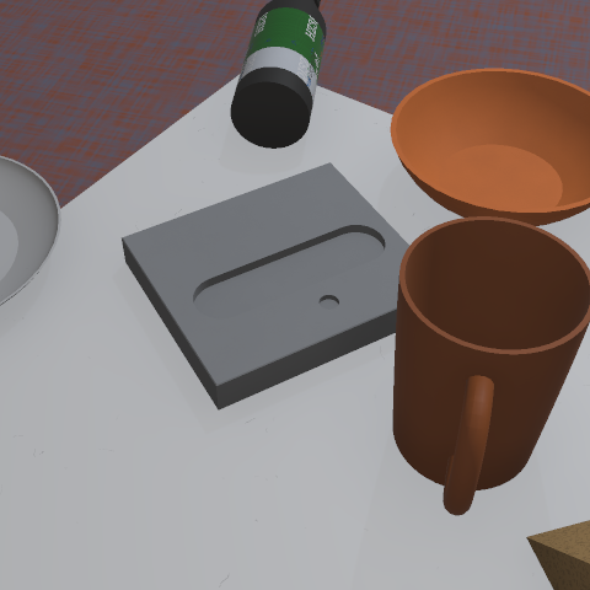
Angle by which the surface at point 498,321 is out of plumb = 3 deg
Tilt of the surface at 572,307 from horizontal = 87 deg
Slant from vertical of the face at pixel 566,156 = 50 deg
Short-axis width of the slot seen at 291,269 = 1.1in
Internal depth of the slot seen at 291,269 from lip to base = 0.2in
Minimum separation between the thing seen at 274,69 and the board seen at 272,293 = 1.4in
